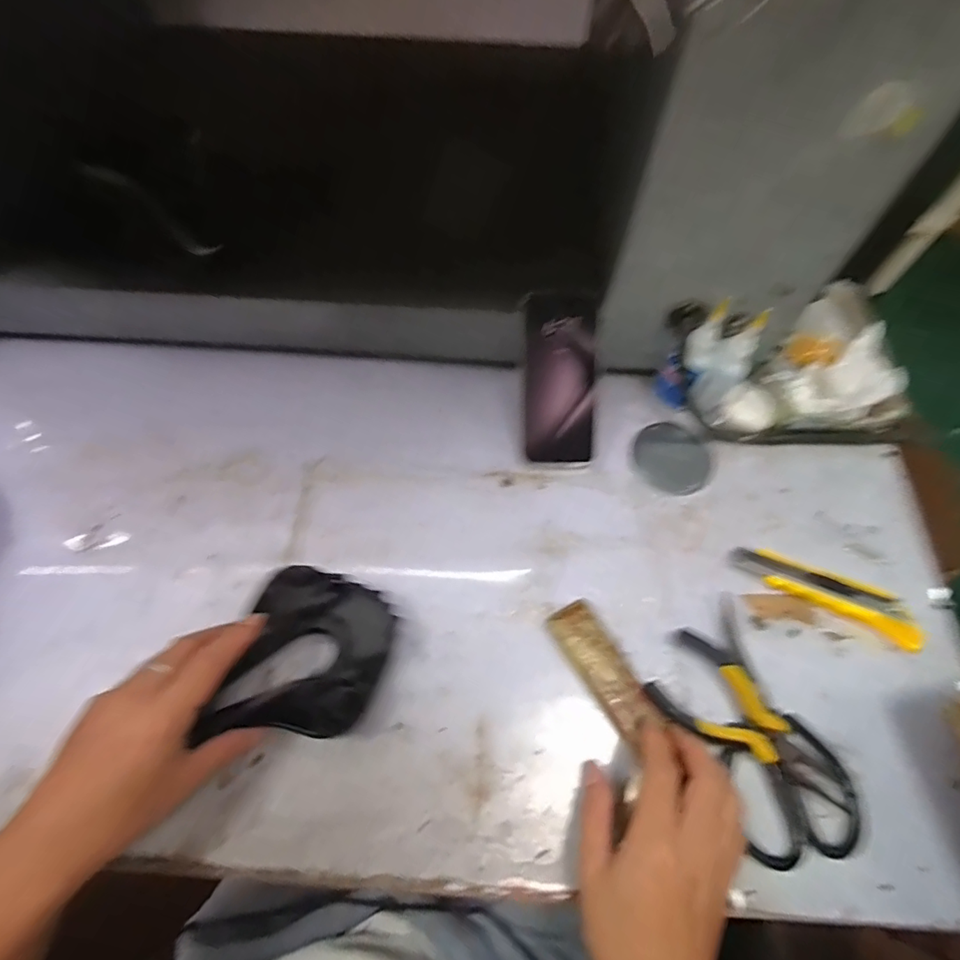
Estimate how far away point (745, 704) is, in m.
0.385
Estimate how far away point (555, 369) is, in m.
0.496
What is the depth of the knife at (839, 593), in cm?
45.5
